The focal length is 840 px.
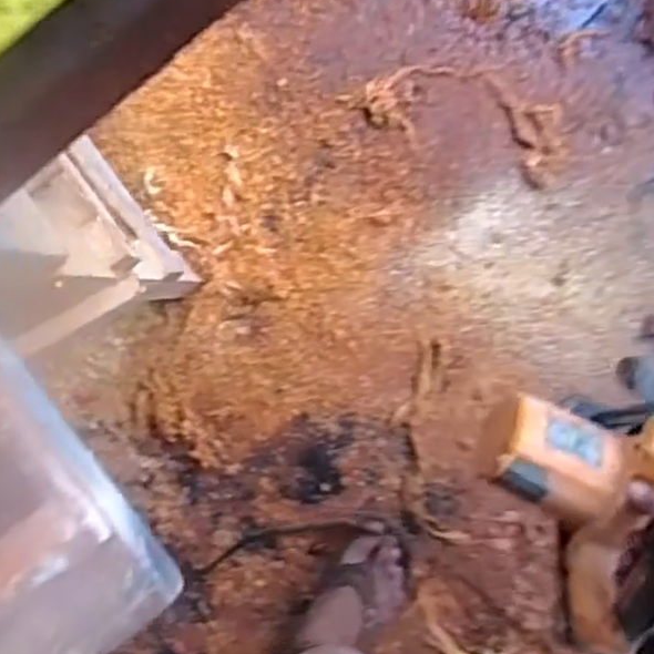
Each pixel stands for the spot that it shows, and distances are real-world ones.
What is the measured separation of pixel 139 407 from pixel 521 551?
1.875ft

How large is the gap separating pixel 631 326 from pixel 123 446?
28.58 inches

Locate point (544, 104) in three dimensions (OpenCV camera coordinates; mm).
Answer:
(302, -309, 1160)

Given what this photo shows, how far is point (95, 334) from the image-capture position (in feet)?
3.86

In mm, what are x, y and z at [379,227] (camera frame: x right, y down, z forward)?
(73, -140, 1175)

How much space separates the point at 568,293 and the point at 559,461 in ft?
1.55

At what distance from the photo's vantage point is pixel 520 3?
1.16 metres

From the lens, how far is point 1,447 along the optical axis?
1.221 feet

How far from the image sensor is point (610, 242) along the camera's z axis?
3.795ft

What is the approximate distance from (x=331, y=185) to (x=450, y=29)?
0.28 metres

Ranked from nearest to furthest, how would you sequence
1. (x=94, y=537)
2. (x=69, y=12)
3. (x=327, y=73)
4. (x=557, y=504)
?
(x=69, y=12), (x=94, y=537), (x=557, y=504), (x=327, y=73)

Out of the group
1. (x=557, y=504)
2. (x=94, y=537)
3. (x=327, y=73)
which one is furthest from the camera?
(x=327, y=73)

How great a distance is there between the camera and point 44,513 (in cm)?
37.4

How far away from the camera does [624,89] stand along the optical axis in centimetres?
116.7

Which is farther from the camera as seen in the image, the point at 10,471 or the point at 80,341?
the point at 80,341

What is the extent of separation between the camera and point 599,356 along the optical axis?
3.803 ft

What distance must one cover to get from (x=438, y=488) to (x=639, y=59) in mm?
656

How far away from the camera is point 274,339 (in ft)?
3.89

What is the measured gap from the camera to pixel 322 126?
46.11 inches

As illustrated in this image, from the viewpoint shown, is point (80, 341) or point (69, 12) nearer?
point (69, 12)

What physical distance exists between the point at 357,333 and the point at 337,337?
1.23 inches

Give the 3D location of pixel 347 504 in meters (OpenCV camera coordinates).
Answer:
(0.029, 0.249, 1.203)

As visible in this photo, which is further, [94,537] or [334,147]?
[334,147]
